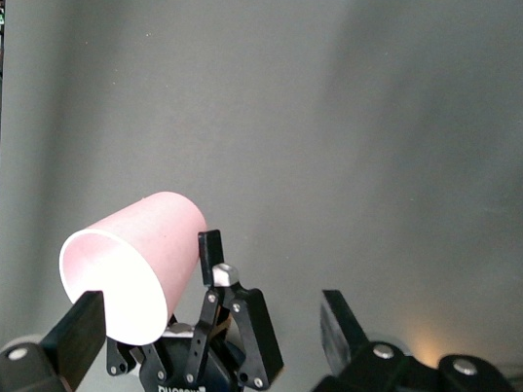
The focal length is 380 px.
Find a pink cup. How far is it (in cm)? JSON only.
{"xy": [162, 260], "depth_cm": 22.5}
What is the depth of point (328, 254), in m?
0.670
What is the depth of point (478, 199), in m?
0.579
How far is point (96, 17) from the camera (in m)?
0.579
